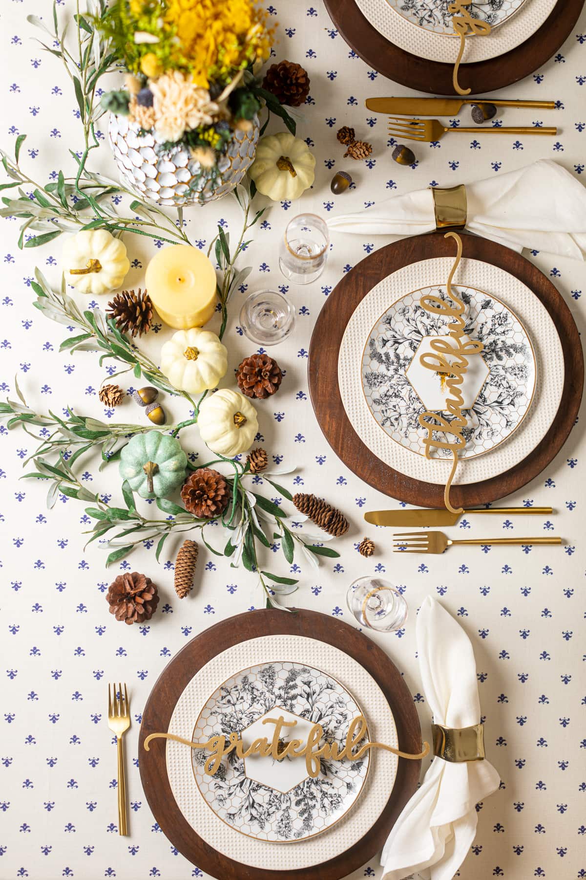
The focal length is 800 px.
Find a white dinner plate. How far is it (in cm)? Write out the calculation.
Position in the image: (512, 308)
Opposite edges: (340, 345), (561, 391)
Apparent size = √((561 - 340)² + (391 - 345)²) = 226 px
Actual size ≈ 27.1 cm
Depth = focal length · actual size / apparent size = 800 · 27.1 / 226 = 95.9 cm
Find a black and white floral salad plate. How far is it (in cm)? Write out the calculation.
Position in the image: (286, 779)
Opposite edges: (274, 663), (284, 842)
Apparent size = √((284 - 274)² + (842 - 663)²) = 179 px
Actual size ≈ 21.3 cm
Depth = focal length · actual size / apparent size = 800 · 21.3 / 179 = 95.2 cm
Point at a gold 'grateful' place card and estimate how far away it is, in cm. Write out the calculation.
Position in the image: (291, 746)
Opposite edges: (143, 743), (428, 746)
Apparent size = √((428 - 143)² + (746 - 743)²) = 285 px
Actual size ≈ 33.2 cm
Depth = focal length · actual size / apparent size = 800 · 33.2 / 285 = 93.2 cm
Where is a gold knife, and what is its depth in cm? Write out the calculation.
Position in the image: (443, 105)
Opposite edges: (367, 106), (554, 103)
Apparent size = √((554 - 367)² + (106 - 103)²) = 187 px
Actual size ≈ 22.4 cm
Depth = focal length · actual size / apparent size = 800 · 22.4 / 187 = 95.8 cm
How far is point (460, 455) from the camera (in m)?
0.95
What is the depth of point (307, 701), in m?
0.95
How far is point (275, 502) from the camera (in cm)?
97.1
